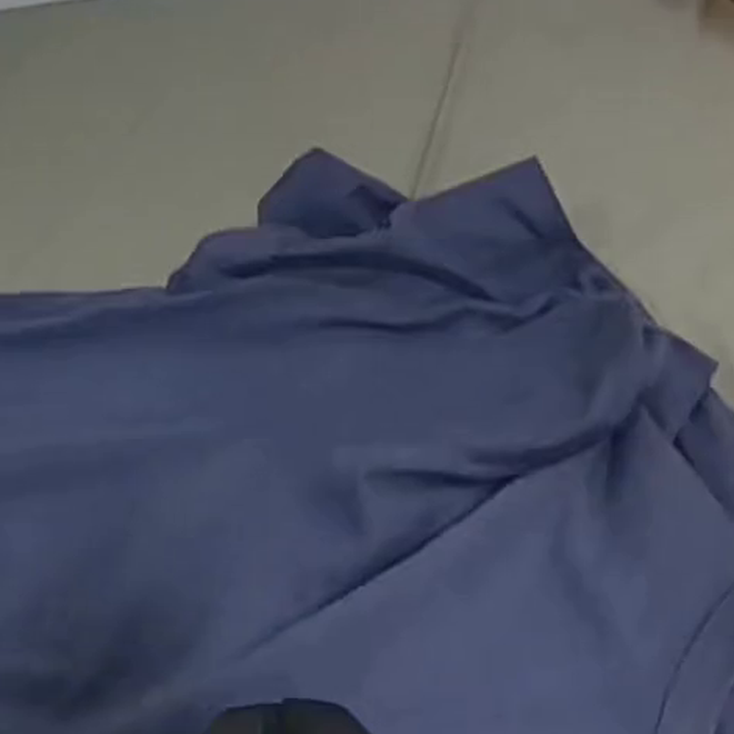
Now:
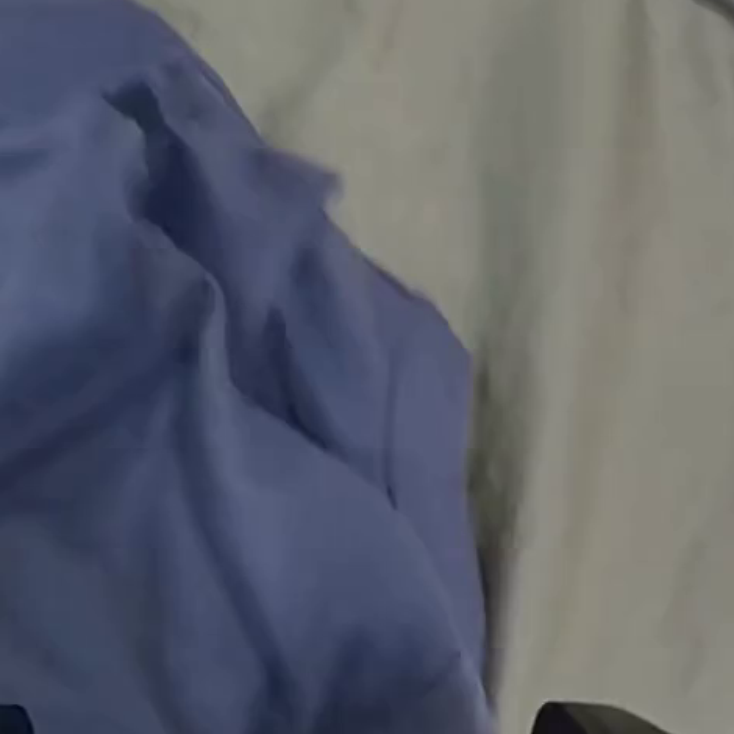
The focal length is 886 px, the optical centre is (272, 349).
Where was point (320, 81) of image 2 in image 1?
out of view
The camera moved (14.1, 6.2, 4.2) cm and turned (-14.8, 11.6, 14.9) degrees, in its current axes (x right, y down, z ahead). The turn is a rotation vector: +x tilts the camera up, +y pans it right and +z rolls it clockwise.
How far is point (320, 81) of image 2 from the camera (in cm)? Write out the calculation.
In image 1: out of view, so can't triangulate
Depth by eye ≈ 27.6 cm
